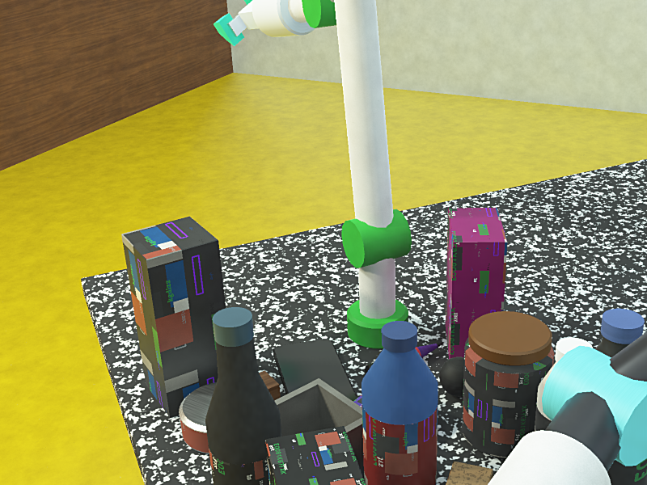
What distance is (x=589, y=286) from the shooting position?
1119 millimetres

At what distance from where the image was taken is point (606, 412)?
526 millimetres

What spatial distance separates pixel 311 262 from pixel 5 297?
5.367 feet

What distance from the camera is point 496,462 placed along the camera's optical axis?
32.07 inches

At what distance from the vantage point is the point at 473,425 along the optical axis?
81.8 centimetres

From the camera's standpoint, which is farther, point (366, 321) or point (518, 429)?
point (366, 321)

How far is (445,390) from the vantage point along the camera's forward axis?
0.905 metres

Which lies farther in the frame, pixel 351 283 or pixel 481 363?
pixel 351 283

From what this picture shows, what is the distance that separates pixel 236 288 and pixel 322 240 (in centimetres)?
18.7

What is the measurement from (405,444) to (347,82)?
0.400 m

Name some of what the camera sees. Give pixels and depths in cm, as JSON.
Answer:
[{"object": "jar", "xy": [503, 379], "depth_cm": 77.4}, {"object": "box", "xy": [175, 306], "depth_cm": 85.3}, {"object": "bottle", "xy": [239, 405], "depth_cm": 64.3}]

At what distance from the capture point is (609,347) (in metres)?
0.632

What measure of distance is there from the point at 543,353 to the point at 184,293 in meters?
0.357

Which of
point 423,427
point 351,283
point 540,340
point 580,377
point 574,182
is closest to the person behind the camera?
point 580,377

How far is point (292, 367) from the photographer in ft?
3.159

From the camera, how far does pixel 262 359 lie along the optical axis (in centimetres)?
99.6

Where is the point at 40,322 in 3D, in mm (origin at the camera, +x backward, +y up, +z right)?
(-2403, -229, -811)

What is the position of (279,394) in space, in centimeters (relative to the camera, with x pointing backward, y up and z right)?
(-91.8, -16.6, -4.8)
